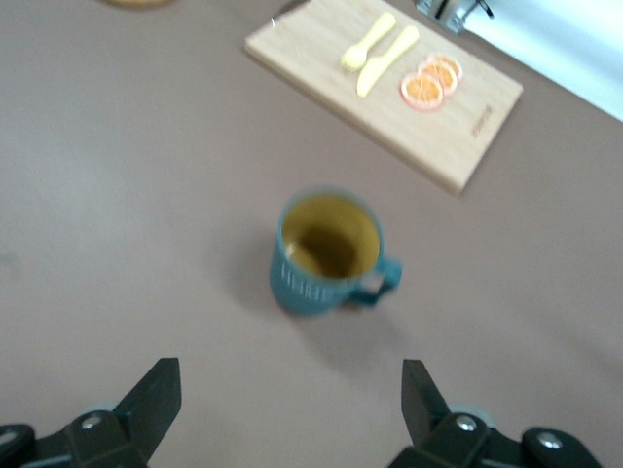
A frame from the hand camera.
Report the horizontal and vertical correction that brings the gripper in line with the cup. Tell me briefly.
Slide 0.023 m to the right and 0.029 m up.
Under 0.8 m from my fingertips to the bamboo cutting board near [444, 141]?
Yes
What's the approach distance from the fingertips to the cup? Tell me briefly.
0.208 m from the fingertips.
